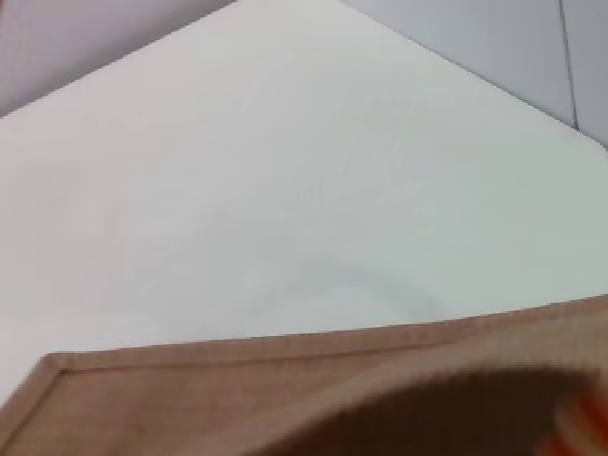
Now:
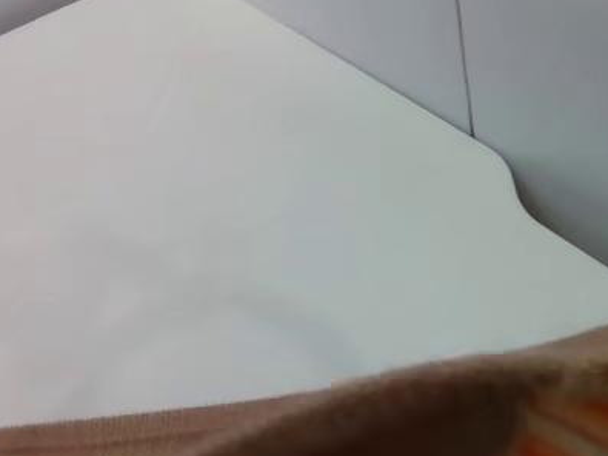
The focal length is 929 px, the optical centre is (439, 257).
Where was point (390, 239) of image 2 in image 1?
[499, 228]
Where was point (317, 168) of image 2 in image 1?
[429, 164]
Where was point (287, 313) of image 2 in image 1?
[405, 298]
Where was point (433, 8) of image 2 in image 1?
[537, 8]
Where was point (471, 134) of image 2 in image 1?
[575, 127]
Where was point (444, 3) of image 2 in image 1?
[547, 3]
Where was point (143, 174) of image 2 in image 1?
[270, 174]
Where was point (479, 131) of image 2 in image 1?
[583, 124]
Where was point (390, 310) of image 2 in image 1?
[501, 294]
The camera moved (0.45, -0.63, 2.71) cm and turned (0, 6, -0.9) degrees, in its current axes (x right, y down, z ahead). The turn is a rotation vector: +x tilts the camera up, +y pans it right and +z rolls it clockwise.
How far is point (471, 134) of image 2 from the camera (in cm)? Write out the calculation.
Same point in image 1: (575, 127)
Lens distortion: small
Without the rotation = (575, 127) rotated by (0, -6, 0.9) degrees = (479, 130)
Parallax in x = 479 − 471 = 8 px, too small to triangulate
Depth ≈ 50.3 cm
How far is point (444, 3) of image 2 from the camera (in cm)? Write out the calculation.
Same point in image 1: (547, 3)
Lens distortion: small
Without the rotation = (547, 3) rotated by (0, -6, 0.9) degrees = (453, 6)
Parallax in x = 453 − 444 = 9 px, too small to triangulate
Depth ≈ 45.4 cm
